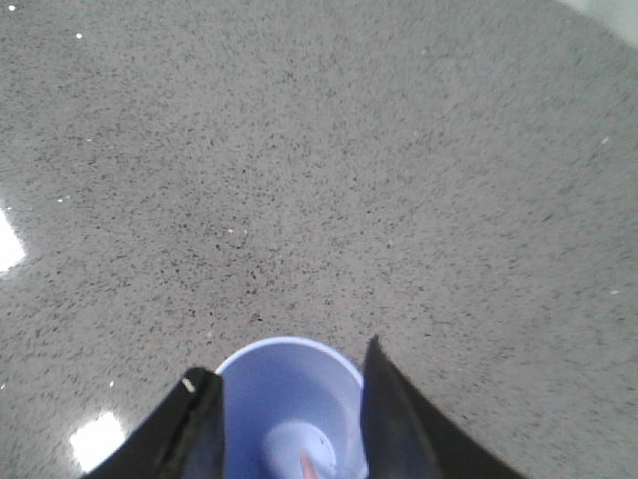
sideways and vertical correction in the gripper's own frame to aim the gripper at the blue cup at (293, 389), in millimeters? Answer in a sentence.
The in-plane displacement from the gripper axis to the blue cup at (293, 389) amounts to 4 mm right and 101 mm down.

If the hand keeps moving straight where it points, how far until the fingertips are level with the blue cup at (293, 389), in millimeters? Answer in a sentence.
The forward offset of the blue cup at (293, 389) from the gripper's fingertips along the gripper's pointing direction is 153 mm.

